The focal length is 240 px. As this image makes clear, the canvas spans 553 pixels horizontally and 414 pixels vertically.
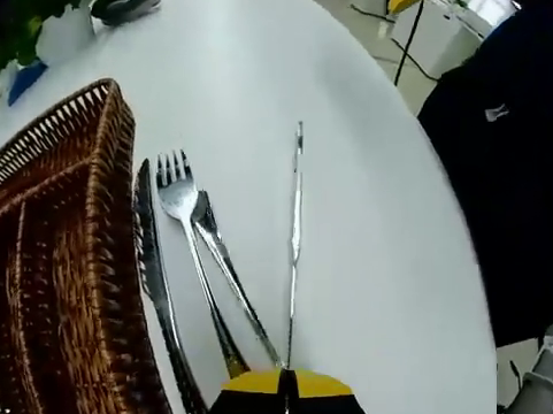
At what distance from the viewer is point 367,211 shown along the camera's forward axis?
0.522ft

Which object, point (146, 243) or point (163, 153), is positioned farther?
point (163, 153)

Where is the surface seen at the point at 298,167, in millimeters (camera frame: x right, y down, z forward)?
(15, -28, 170)

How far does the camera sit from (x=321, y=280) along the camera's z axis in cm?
14.0

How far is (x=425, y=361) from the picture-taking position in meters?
0.12

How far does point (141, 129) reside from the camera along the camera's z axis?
0.602 feet

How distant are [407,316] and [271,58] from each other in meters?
0.27

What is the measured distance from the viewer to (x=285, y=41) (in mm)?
240

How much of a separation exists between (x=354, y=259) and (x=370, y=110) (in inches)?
5.41

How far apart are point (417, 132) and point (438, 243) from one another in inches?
4.18

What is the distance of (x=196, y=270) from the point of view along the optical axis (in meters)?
0.14

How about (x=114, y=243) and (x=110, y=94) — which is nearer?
(x=114, y=243)

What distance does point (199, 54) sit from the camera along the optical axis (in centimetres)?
22.8

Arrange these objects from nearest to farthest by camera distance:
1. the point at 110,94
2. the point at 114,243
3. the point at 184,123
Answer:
1. the point at 114,243
2. the point at 110,94
3. the point at 184,123

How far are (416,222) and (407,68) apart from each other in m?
1.78

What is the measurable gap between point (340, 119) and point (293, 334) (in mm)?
168

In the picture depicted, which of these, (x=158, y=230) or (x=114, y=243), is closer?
(x=114, y=243)

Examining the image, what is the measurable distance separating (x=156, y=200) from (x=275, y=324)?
0.12 m

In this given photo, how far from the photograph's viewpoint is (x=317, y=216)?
0.511 feet

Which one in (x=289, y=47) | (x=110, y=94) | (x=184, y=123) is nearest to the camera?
(x=110, y=94)

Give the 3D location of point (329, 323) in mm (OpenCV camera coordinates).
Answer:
(31, 69, 130)

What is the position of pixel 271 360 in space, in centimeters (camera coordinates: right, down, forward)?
(-0.4, 8.8, 12.0)

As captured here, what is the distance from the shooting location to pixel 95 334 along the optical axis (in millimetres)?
77
